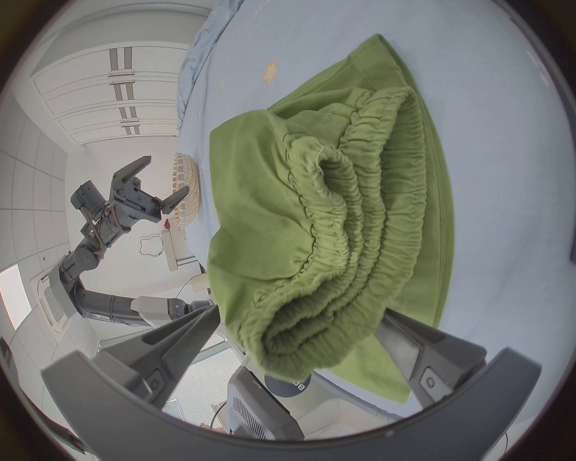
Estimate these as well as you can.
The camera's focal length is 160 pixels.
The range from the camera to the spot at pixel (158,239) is 262.0 centimeters.
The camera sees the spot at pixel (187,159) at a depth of 41.6 centimeters.
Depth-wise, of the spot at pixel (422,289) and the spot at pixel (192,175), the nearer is the spot at pixel (422,289).
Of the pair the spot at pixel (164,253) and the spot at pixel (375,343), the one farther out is the spot at pixel (164,253).
